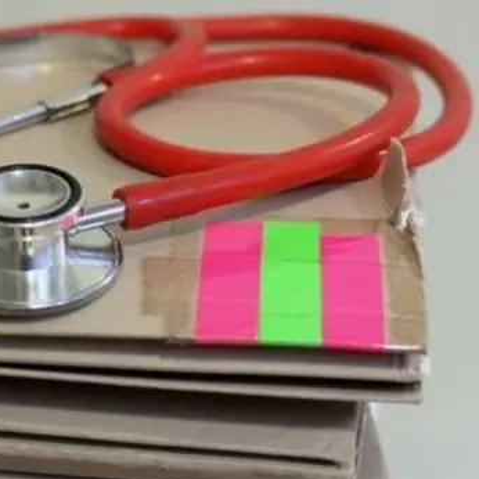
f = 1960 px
**Find the distance between the stethoscope and the camera.**
Approximately 0.489 m.

**Guess how far the pink sticky note at pixel x=229, y=283 is from the lens.**
Approximately 0.486 m.

**Please tell me whether the spot at pixel x=56, y=110 or the green sticky note at pixel x=291, y=285 is farther from the camera.**
The spot at pixel x=56, y=110.

**Who's farther from the camera here, the spot at pixel x=242, y=125 or the spot at pixel x=107, y=414?**
The spot at pixel x=242, y=125.

**What's the z-distance of the red stethoscope tubing from the camera?**
Approximately 0.505 m.

**Can you estimate how far the stethoscope at pixel x=43, y=202 is from the red stethoscope tubing at pixel x=263, y=169?**
Approximately 0.060 m.

**please estimate depth for the spot at pixel x=468, y=309**
Approximately 0.695 m.

